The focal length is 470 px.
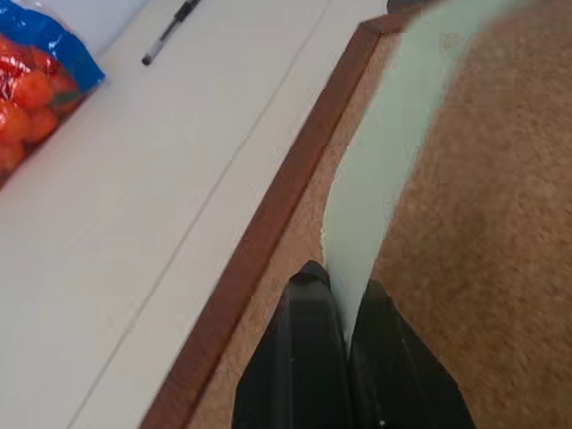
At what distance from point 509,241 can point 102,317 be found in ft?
0.595

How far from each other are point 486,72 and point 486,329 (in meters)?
0.110

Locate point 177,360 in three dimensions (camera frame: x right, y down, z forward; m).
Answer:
(-0.037, 0.050, 0.155)

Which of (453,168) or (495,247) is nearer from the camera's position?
(495,247)

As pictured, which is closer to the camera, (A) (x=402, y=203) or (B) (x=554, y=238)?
(B) (x=554, y=238)

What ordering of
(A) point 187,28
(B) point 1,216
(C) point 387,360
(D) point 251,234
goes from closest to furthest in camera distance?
1. (C) point 387,360
2. (D) point 251,234
3. (B) point 1,216
4. (A) point 187,28

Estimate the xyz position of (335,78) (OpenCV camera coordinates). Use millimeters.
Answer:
(25, -67, 235)

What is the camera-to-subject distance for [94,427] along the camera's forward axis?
0.173 m

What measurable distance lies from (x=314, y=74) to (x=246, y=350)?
0.620 ft

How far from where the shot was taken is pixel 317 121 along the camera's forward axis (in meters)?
0.216

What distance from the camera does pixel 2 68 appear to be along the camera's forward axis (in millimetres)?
461

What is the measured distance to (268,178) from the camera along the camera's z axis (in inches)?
9.10

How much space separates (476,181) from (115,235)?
0.203 meters

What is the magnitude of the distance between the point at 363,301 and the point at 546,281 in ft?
0.194

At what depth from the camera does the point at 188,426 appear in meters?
0.137

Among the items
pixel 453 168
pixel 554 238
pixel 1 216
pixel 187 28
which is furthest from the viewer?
pixel 187 28

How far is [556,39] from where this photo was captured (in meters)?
0.172

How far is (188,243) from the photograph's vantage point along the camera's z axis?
8.96 inches

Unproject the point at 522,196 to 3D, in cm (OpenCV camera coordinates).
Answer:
(6.8, -0.5, 13.3)

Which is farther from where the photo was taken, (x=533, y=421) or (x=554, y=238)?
(x=554, y=238)

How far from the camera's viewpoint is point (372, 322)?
0.075 meters

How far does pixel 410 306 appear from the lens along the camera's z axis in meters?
0.127

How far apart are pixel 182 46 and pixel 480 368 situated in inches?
17.37
